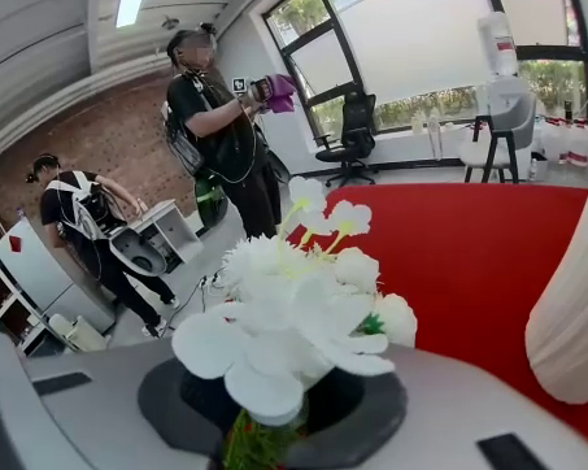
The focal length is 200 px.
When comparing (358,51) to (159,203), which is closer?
(358,51)

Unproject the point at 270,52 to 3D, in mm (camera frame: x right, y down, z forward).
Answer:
(-281, -2571, 2139)

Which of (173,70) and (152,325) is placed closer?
(152,325)

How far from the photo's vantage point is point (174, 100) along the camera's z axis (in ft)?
2.272

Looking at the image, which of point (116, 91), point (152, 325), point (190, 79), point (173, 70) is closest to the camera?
point (190, 79)

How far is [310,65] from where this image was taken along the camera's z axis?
7.315 ft

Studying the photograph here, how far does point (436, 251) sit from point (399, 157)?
7.869 ft

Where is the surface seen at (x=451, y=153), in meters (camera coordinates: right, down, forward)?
(1.702, -0.847, 1.733)

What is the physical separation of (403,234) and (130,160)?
3.143 metres

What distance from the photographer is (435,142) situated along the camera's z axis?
5.764 feet

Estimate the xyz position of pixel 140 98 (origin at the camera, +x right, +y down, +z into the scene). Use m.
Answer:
(-2.147, -1.952, 1.952)

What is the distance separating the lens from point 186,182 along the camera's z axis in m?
2.685

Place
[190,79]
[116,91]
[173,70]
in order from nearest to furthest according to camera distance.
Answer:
[190,79] → [116,91] → [173,70]

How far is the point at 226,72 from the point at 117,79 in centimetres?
177.8

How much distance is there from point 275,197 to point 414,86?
7.164ft

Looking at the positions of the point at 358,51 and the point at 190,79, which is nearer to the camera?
the point at 190,79

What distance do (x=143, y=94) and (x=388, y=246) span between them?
137.47 inches

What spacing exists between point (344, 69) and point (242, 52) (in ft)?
5.281

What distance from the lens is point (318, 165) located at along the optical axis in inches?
117.77

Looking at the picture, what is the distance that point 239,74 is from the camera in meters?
2.576

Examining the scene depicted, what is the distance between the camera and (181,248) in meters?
2.434

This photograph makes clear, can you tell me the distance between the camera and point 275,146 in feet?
10.537

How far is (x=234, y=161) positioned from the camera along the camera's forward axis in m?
0.919
